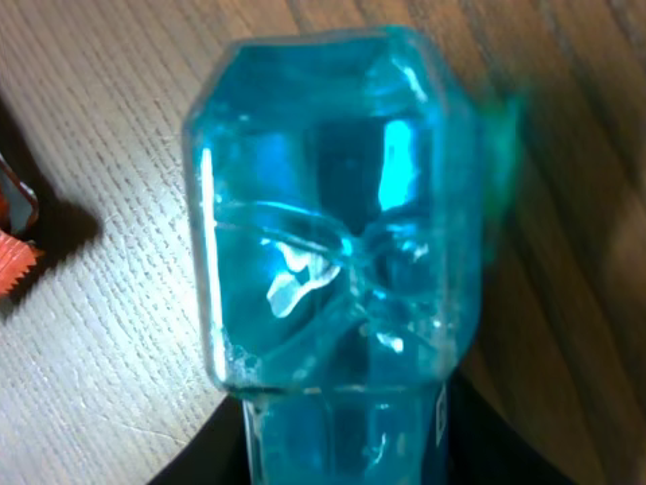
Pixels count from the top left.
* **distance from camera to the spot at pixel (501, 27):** 9.5 centimetres
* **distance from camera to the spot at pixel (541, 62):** 9.4 centimetres
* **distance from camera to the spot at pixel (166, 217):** 12.5 centimetres
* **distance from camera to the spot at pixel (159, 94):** 11.9 centimetres
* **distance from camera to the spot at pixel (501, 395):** 10.9 centimetres
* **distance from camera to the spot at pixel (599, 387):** 10.3 centimetres
